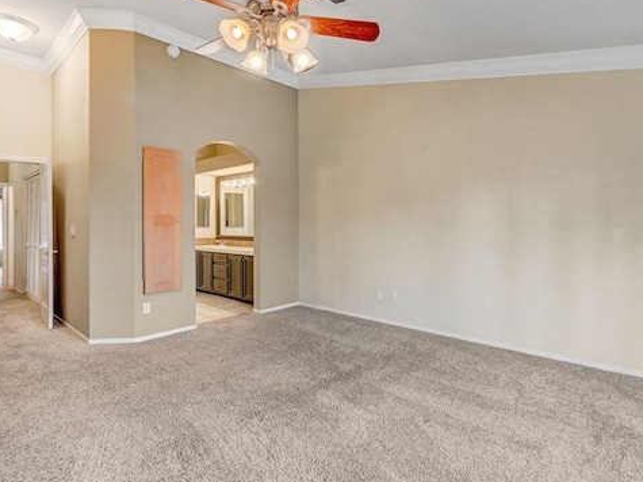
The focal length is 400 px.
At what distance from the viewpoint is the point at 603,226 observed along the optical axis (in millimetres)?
3465

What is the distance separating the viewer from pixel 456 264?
436cm

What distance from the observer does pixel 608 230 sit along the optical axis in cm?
344

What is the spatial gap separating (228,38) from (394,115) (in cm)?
277

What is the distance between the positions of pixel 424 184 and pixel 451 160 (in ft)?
1.35

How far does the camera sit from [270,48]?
8.46ft

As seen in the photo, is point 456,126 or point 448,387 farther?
point 456,126

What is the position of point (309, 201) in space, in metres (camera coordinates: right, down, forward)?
(-0.15, -0.56, 5.62)

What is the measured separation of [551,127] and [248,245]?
5216 millimetres

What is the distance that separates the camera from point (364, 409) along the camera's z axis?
278 centimetres

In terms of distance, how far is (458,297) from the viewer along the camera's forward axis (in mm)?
4372

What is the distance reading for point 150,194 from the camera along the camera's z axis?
14.0 ft

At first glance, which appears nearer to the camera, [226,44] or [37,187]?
[226,44]

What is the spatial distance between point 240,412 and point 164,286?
2.08 metres

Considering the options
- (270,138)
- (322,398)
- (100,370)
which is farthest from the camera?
(270,138)

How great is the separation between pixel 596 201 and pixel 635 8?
61.4 inches

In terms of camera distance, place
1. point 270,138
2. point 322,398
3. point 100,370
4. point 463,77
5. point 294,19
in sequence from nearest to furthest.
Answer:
1. point 294,19
2. point 322,398
3. point 100,370
4. point 463,77
5. point 270,138

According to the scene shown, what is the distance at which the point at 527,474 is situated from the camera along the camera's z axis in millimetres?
2052

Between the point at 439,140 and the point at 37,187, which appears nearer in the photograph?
the point at 439,140

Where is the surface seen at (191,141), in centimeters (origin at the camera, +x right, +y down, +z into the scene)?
(-144, -112, 460)

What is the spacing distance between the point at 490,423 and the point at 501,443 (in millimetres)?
235

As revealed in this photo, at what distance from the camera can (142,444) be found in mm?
2438

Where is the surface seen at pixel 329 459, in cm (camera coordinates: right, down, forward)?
(5, 118, 223)
